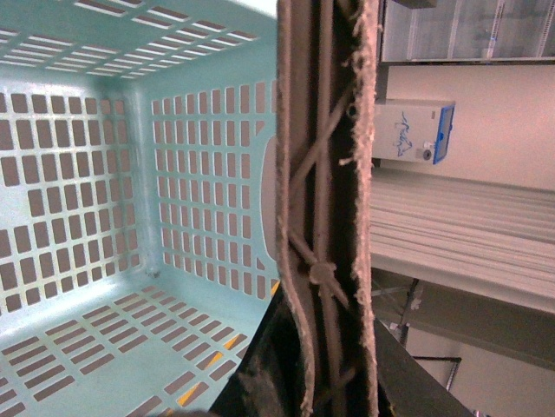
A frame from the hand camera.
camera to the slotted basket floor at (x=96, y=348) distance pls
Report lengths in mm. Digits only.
280
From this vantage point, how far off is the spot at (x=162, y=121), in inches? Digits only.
12.8
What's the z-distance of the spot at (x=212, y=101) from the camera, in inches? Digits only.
11.3
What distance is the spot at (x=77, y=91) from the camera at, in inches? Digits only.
11.3
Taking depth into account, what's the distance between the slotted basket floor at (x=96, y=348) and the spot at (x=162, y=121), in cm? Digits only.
20.6
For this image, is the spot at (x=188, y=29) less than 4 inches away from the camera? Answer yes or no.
No
